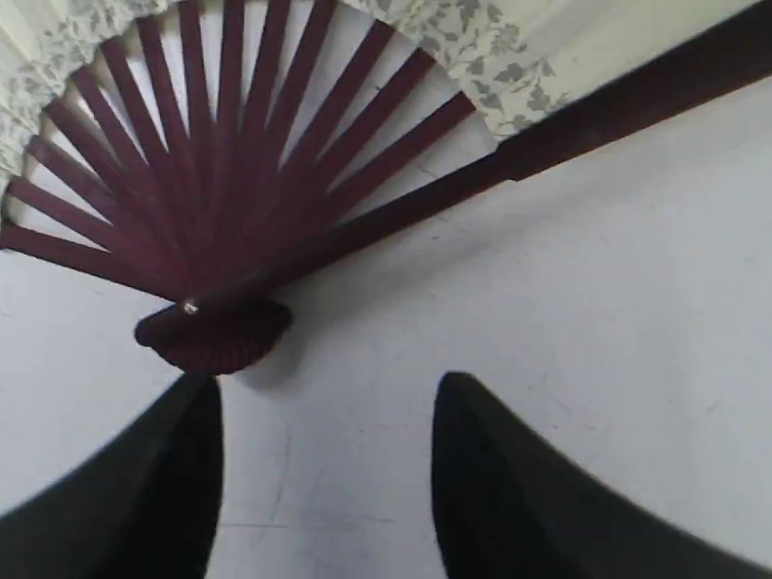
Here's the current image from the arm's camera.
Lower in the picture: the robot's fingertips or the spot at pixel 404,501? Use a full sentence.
The spot at pixel 404,501 is lower in the picture.
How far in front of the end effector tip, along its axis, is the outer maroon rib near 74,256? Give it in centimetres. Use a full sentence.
The remaining forward travel before the fingers are even with the outer maroon rib near 74,256 is 17.6 cm.
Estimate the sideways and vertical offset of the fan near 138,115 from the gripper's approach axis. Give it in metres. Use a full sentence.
It's 0.070 m left and 0.023 m up in the gripper's frame.
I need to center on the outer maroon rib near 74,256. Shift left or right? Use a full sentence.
In the photo, the outer maroon rib near 74,256 is found to the left of the gripper.
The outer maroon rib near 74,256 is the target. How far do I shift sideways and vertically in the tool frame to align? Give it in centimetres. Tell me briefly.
Move 10.0 cm left and 3.3 cm down.
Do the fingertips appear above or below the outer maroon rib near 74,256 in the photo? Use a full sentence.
In the photo, the fingertips are below the outer maroon rib near 74,256.
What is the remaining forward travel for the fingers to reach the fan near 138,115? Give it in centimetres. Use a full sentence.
The approach-axis offset between the TCP and the fan near 138,115 is 17.8 cm.
